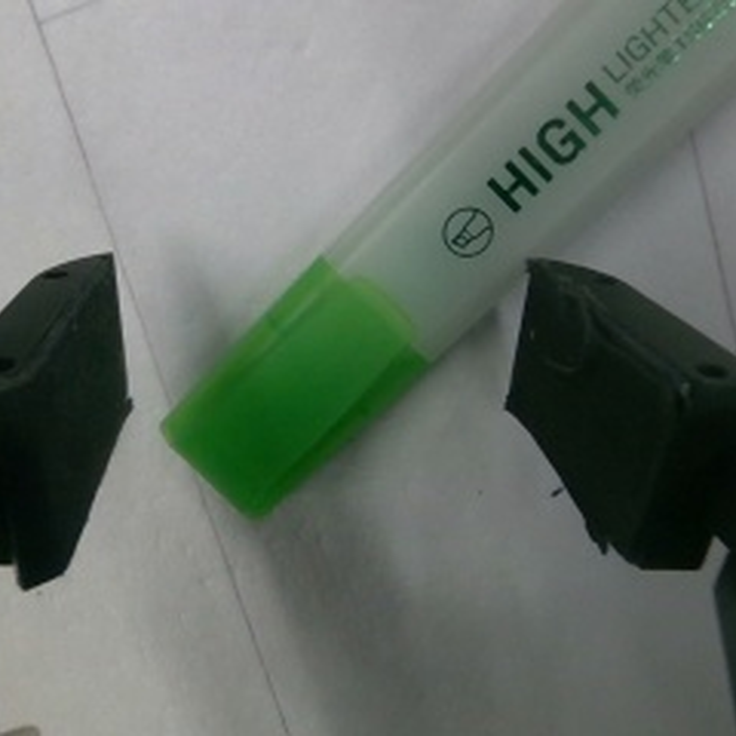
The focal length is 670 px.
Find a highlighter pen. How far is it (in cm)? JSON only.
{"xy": [599, 96], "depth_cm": 8.8}
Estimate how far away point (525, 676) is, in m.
0.123
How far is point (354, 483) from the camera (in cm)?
12.0
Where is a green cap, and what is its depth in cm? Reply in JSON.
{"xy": [323, 363], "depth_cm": 10.2}
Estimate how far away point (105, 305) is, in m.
0.096
